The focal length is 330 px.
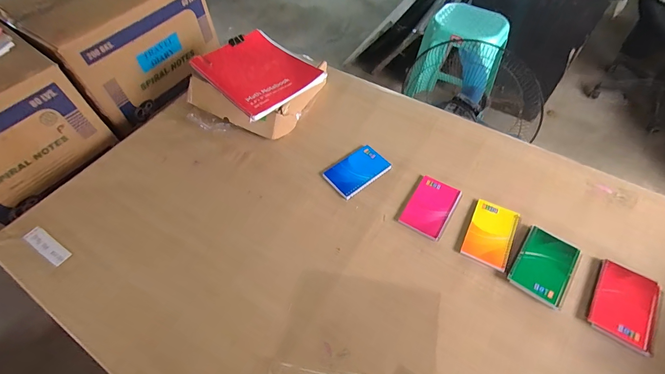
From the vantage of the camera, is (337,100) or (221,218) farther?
(337,100)

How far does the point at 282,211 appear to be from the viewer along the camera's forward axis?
0.697 meters

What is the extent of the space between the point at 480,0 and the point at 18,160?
2141mm

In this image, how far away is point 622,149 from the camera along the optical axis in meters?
2.031

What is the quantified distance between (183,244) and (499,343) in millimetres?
589

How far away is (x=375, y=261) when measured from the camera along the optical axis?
623mm

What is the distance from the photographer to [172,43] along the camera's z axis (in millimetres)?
1024

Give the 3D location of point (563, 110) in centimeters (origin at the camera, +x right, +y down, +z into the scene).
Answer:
(151.2, -50.0, 217.6)

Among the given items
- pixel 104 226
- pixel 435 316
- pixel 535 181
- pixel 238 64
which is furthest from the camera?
pixel 238 64

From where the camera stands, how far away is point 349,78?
36.37 inches

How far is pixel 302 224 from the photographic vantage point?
677 millimetres

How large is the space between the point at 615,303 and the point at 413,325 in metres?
0.352

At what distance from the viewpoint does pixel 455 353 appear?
1.760 feet

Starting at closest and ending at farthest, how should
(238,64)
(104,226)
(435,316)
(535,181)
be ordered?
(435,316) < (104,226) < (535,181) < (238,64)

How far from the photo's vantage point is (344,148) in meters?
0.786

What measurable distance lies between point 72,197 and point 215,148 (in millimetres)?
314

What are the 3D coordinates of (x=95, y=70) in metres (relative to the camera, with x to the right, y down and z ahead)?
(-0.609, -0.300, 0.854)

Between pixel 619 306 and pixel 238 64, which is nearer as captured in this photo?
pixel 619 306

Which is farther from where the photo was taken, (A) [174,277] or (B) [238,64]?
(B) [238,64]

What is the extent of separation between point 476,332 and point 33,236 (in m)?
0.879

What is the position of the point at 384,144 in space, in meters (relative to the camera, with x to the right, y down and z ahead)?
(0.124, -0.101, 0.792)

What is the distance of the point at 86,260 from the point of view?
0.654 meters

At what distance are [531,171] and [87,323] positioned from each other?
949mm
